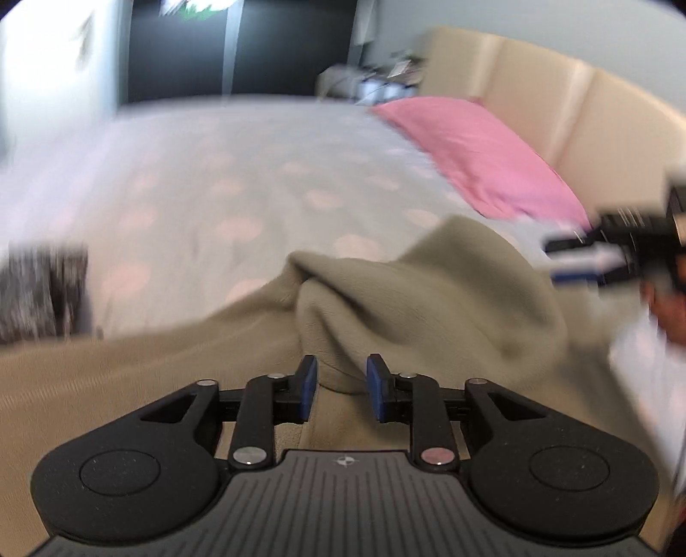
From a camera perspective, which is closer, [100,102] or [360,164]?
[360,164]

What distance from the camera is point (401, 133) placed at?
40.04 inches

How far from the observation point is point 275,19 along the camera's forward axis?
150.4 cm

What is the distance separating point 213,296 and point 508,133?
95.3cm

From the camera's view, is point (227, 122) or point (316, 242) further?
point (227, 122)

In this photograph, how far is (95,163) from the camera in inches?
21.95

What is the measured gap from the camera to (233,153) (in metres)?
0.66

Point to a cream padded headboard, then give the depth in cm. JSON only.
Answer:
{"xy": [557, 99], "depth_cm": 79.5}

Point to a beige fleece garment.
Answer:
(429, 296)

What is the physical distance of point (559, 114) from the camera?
808 mm

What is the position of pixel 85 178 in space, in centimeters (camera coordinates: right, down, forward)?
(-57.5, -24.1, 50.1)

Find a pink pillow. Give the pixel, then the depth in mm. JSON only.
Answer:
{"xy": [475, 154], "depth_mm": 746}

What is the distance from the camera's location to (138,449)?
5.4cm

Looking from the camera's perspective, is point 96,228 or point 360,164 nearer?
point 96,228

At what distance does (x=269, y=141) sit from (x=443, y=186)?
1.466ft

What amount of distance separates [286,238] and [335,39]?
82.29 inches

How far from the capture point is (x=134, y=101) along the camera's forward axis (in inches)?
59.07

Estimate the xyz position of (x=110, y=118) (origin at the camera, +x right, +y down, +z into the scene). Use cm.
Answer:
(-88.0, -63.1, 83.1)

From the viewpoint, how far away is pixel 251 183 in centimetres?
56.1

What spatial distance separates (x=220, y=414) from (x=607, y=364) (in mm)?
503
